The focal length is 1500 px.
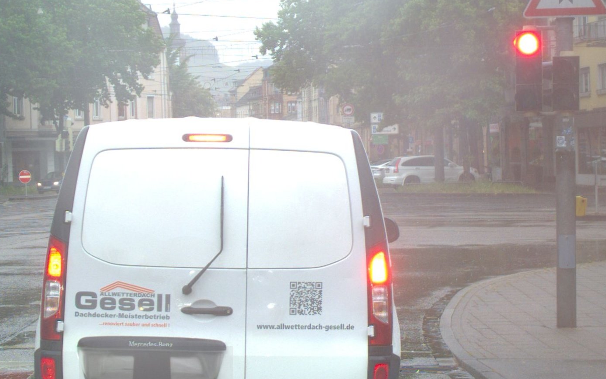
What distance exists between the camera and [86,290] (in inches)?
271

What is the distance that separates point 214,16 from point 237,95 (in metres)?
0.38

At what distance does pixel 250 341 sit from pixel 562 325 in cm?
880

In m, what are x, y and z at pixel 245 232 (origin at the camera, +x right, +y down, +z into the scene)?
(-0.26, 0.20, 6.84)

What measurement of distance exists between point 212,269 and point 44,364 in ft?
2.91

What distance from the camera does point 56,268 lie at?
22.7ft

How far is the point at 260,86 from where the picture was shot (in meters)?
6.80

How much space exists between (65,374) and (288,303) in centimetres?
109

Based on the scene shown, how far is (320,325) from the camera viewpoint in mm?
6852

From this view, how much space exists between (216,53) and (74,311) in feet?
4.40

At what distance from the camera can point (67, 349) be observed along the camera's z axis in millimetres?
6887

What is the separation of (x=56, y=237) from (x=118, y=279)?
0.35 metres

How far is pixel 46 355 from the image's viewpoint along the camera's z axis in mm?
6969

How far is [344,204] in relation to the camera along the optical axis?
6.89 metres

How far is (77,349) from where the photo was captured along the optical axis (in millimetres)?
6880

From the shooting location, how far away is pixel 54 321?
684 cm

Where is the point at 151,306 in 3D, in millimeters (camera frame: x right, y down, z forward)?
(-693, 533, 6848)

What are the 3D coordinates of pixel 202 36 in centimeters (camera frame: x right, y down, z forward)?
(-46, -69, 680)
